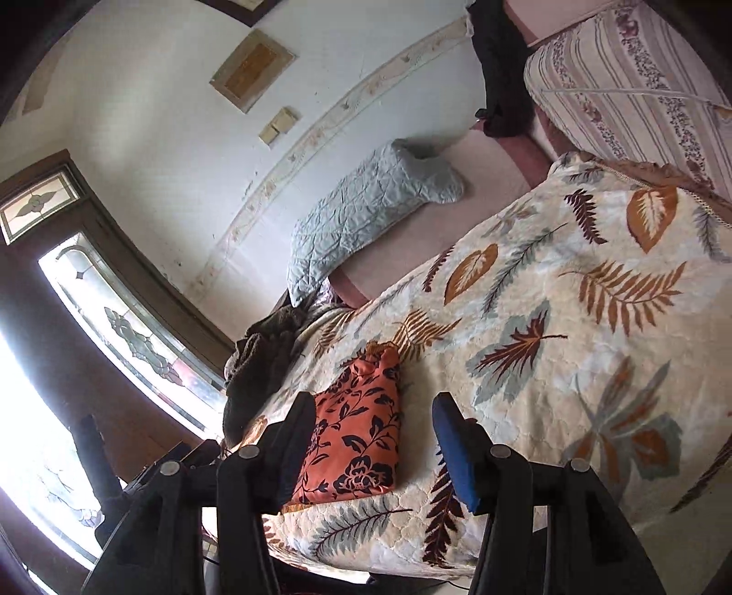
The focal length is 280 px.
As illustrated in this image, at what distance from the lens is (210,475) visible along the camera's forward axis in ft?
0.229

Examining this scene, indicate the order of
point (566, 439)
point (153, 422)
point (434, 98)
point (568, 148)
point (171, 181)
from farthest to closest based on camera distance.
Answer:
point (171, 181)
point (153, 422)
point (434, 98)
point (568, 148)
point (566, 439)

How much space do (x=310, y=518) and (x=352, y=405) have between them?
0.666ft

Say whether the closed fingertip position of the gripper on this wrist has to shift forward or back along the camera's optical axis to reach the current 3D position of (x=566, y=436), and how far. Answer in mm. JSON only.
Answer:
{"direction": "forward", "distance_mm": 78}

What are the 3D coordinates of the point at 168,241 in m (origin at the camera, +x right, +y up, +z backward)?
(-1.148, 0.459, -1.238)

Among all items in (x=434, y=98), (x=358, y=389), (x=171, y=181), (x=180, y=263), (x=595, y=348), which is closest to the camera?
(x=595, y=348)

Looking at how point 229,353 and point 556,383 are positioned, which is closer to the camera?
point 556,383

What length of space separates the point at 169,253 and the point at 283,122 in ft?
3.295

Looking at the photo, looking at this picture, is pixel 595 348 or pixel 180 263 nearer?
pixel 595 348

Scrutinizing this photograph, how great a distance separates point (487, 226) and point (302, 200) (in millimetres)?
752

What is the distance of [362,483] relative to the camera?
297 mm

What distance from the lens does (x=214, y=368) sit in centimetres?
132.8

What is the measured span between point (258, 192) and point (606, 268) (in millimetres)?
1221

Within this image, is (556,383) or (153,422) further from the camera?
(153,422)

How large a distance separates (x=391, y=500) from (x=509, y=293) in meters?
0.358

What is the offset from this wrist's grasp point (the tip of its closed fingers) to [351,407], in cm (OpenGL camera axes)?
(-3.1, -9.1, -28.4)

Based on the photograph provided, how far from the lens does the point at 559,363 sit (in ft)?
0.868

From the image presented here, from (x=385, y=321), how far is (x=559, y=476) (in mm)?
612

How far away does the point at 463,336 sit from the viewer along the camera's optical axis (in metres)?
0.438

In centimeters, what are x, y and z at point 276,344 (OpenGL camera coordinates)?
(-33.8, -7.6, -96.3)

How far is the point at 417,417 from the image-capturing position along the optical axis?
379 millimetres

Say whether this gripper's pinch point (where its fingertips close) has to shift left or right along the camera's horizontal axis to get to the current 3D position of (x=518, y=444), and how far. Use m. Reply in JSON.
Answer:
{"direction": "right", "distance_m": 0.149}

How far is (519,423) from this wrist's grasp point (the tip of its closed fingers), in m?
0.214

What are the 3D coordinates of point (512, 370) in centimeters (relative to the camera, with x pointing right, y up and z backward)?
(17.5, -5.9, -31.7)

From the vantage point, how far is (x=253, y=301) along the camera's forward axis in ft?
4.610

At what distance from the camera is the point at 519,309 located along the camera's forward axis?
38.1cm

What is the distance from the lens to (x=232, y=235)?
118.6cm
